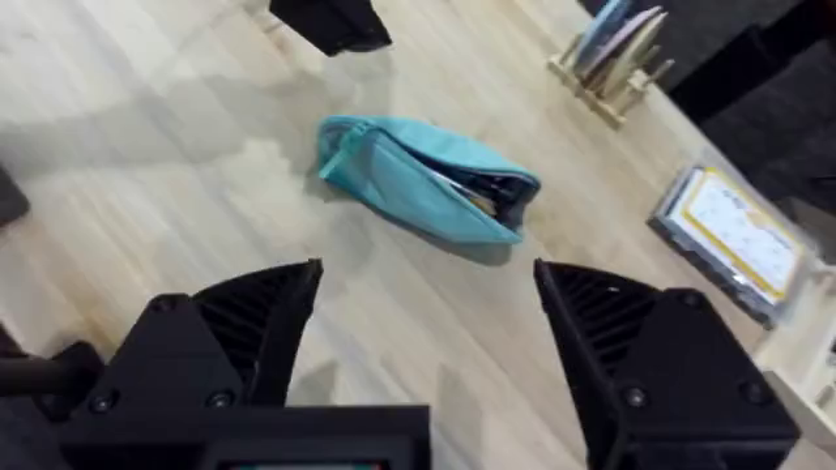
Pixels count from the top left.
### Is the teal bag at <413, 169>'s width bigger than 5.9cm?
yep

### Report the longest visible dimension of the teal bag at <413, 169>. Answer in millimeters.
222mm.

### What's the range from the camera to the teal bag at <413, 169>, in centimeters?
The depth is 45.1cm.

